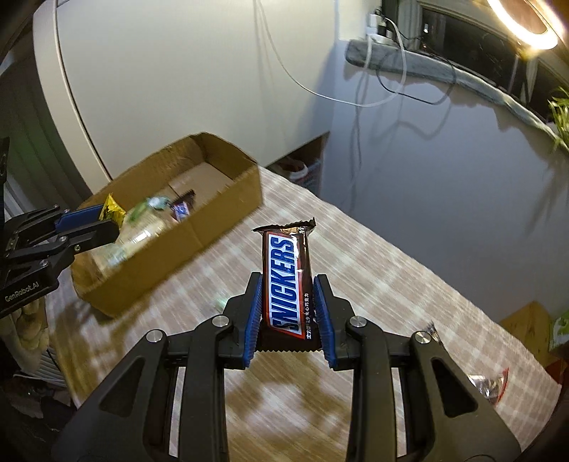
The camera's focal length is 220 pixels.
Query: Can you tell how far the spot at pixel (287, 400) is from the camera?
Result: 0.141 meters.
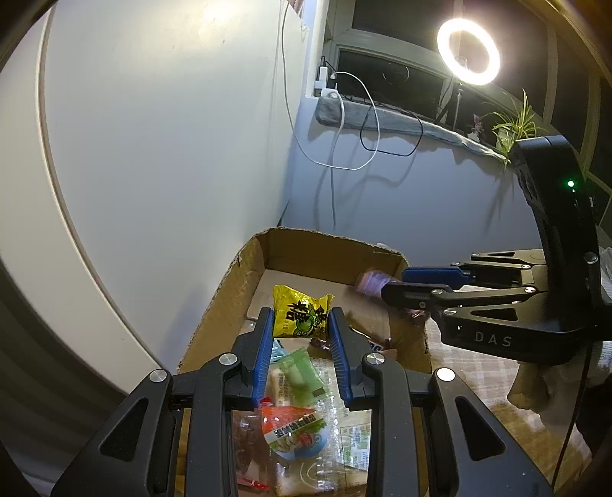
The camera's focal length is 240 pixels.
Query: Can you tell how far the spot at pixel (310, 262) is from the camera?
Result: 0.278 meters.
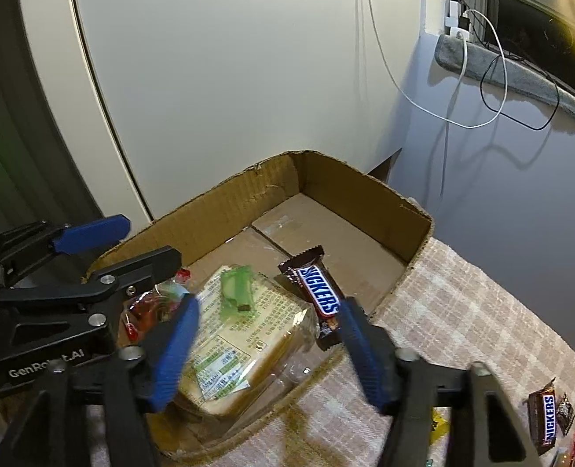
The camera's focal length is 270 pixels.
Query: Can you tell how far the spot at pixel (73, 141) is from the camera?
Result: 0.148 meters.
